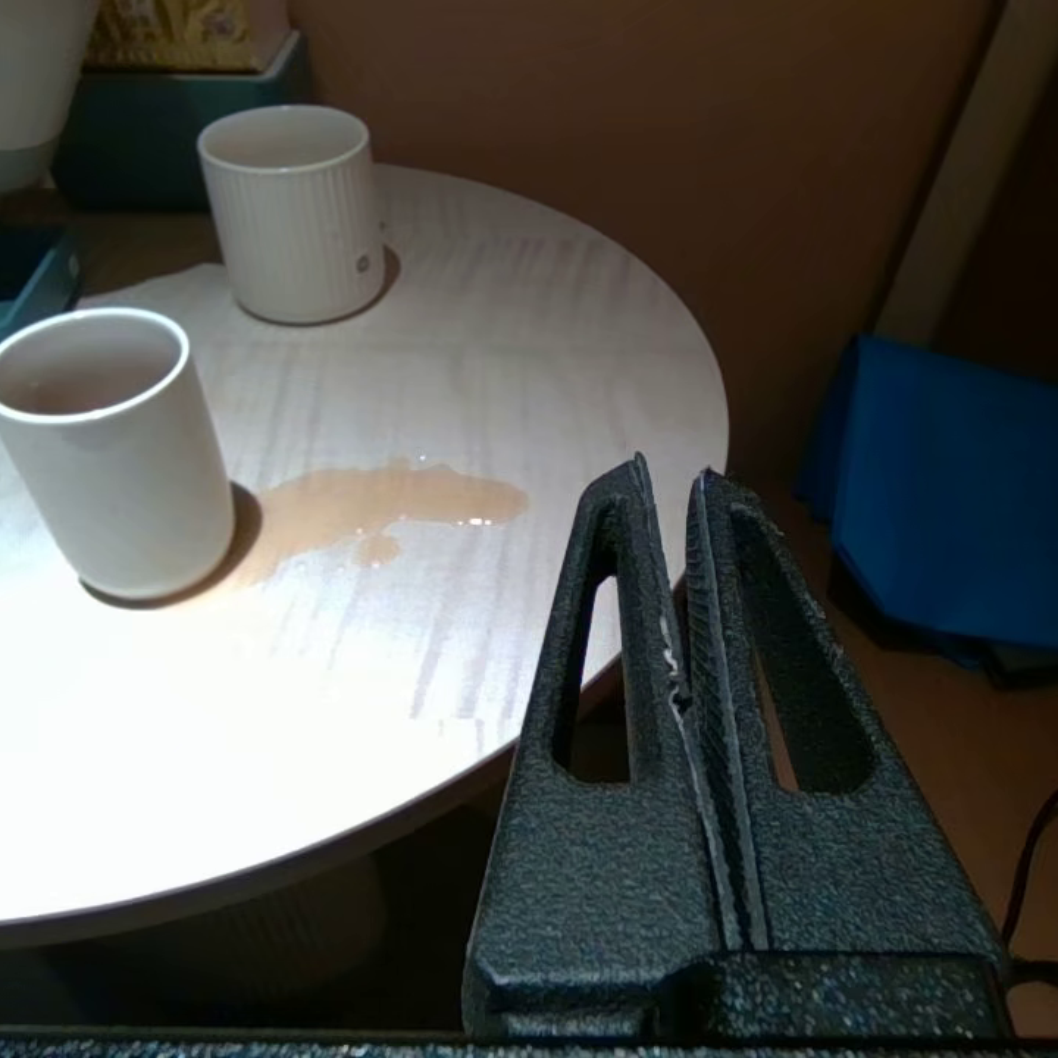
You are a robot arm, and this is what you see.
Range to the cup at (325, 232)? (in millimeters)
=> 516 mm.
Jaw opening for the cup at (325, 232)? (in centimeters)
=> 8.8 cm wide.
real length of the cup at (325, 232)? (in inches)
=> Best guess, 5.1 in.
